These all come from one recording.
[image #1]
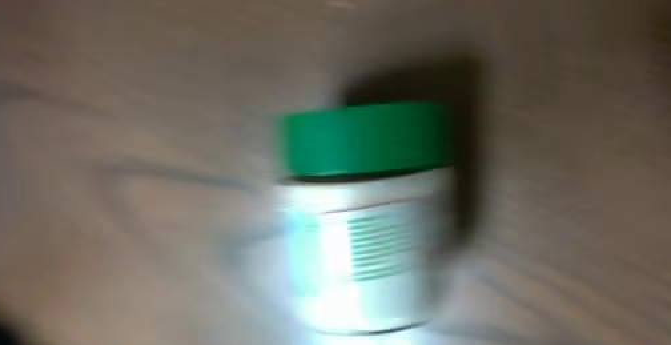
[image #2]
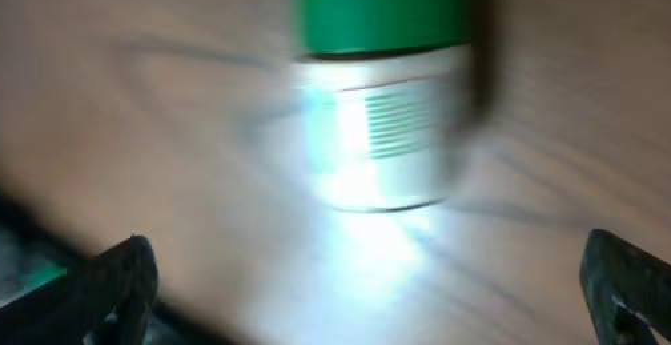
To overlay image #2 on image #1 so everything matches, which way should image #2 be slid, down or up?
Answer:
down
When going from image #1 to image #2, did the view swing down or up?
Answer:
down
